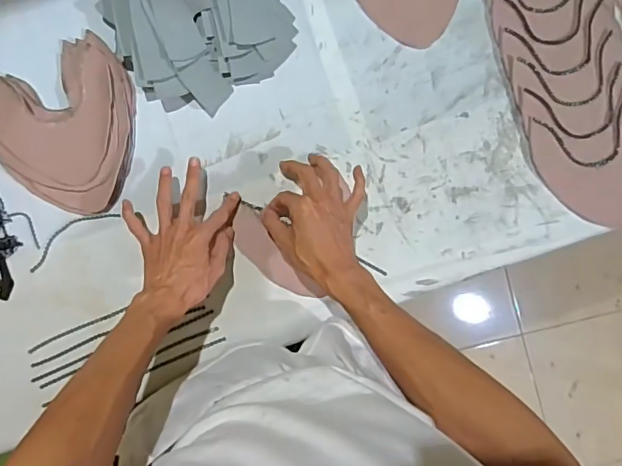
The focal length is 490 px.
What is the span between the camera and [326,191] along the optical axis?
572 mm

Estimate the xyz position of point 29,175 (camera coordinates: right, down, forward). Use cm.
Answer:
(-36.5, -7.5, 58.9)

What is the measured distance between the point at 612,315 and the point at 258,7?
146.3cm

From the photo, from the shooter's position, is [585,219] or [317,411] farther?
[585,219]

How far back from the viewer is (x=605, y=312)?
158.2 centimetres

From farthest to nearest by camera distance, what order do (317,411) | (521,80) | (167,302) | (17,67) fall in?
(521,80) → (17,67) → (167,302) → (317,411)

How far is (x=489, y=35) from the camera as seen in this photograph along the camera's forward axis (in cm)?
68.5

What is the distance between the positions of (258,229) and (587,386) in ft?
4.370

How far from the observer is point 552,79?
692 mm

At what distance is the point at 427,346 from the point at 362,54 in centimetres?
39.8

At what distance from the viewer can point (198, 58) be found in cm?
59.9

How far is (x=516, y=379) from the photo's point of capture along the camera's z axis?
1506mm

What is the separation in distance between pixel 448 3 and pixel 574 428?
4.357 ft

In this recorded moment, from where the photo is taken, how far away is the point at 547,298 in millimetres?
1531

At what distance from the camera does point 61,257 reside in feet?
1.964

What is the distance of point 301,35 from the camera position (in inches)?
25.50

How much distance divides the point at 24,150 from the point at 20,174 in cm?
3.2

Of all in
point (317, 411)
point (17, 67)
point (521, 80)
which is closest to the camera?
point (317, 411)

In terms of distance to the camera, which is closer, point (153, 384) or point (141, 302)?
point (141, 302)

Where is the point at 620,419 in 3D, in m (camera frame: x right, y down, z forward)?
(0.873, 0.528, 1.574)

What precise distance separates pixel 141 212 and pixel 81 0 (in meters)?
0.299

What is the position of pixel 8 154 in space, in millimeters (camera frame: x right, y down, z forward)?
(-390, -102, 580)

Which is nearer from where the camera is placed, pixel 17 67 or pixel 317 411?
pixel 317 411
